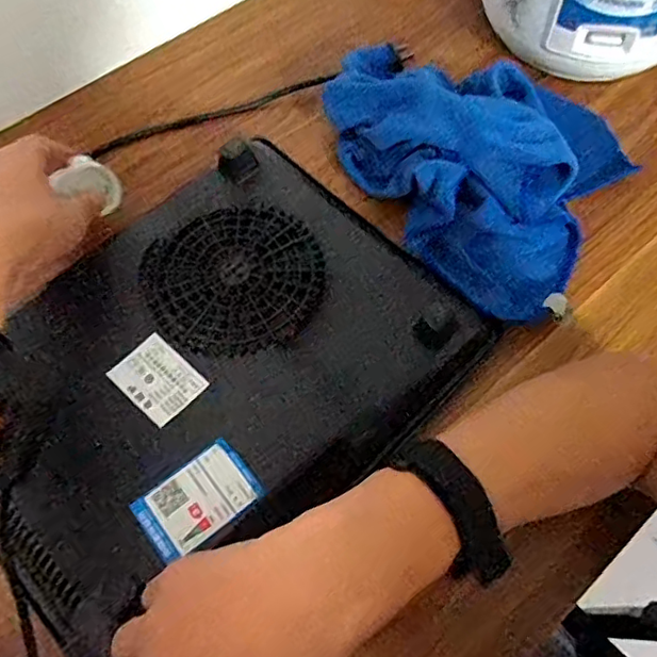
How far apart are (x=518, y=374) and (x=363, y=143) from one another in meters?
0.223

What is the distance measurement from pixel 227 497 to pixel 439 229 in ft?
0.842

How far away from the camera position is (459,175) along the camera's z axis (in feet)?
1.514

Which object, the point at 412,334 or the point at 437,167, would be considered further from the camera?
the point at 437,167

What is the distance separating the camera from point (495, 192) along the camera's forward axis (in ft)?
1.507

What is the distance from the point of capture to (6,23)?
1.795ft

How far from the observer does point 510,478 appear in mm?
387

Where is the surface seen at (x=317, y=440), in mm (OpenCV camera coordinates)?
(-7, 74, 397)

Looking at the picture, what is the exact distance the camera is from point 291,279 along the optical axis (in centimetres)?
42.5

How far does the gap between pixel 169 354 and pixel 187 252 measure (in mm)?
80

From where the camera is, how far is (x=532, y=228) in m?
0.462

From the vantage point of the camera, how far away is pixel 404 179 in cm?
47.6

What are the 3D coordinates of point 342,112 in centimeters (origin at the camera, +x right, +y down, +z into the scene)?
(1.2, -17.8, 49.9)

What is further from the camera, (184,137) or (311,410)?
(184,137)

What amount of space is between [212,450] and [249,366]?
0.204ft

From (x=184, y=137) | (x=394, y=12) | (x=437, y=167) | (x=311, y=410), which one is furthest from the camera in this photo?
(x=394, y=12)

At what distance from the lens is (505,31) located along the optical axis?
0.575 meters

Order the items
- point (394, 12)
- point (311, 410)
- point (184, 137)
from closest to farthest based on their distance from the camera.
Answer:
1. point (311, 410)
2. point (184, 137)
3. point (394, 12)

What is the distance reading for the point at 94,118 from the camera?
572 mm

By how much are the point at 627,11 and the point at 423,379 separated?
35.8 cm

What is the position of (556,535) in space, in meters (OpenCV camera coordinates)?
(0.157, 0.142, 0.405)

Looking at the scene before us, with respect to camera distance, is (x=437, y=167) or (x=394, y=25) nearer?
(x=437, y=167)

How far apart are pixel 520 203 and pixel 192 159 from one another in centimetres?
27.7
